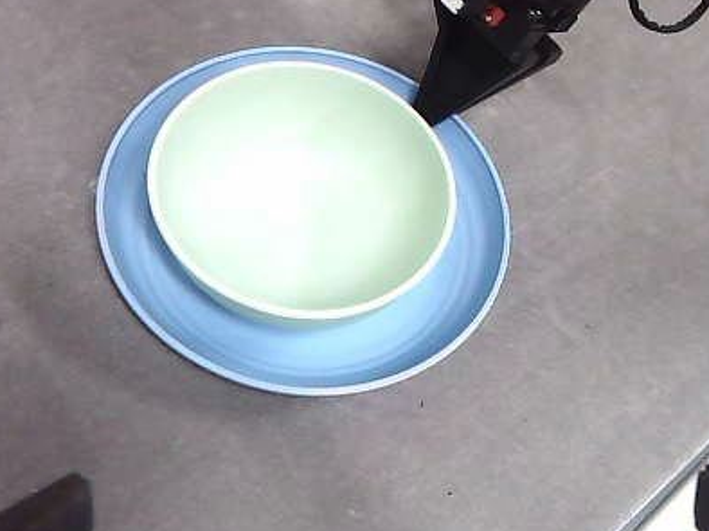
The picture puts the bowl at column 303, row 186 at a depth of 429 mm.
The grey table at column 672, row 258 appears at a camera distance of 445 mm.
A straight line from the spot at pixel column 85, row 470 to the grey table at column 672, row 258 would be 318 mm long.
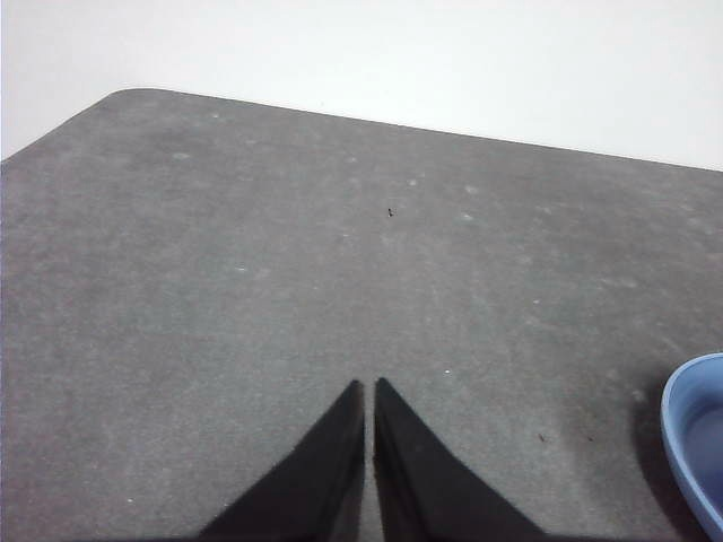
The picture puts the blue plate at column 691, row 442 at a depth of 288 mm.
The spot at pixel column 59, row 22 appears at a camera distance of 616 mm.
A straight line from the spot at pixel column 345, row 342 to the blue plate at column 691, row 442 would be 204 mm long.
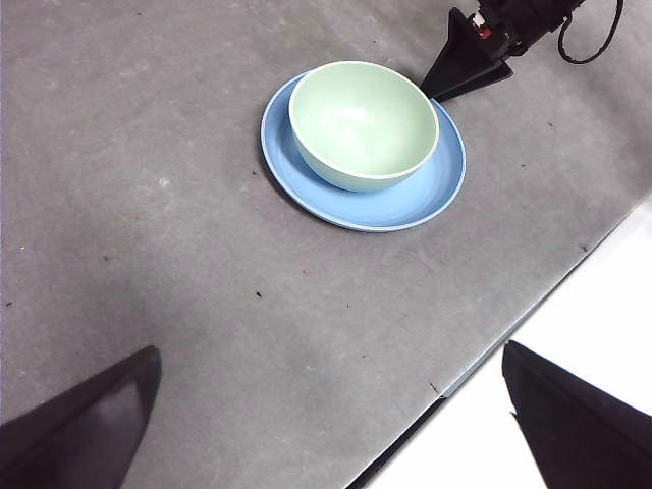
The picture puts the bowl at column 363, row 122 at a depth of 482 mm.
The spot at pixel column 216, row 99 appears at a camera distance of 468 mm.
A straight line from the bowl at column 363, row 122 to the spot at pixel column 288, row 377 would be 271 mm long.
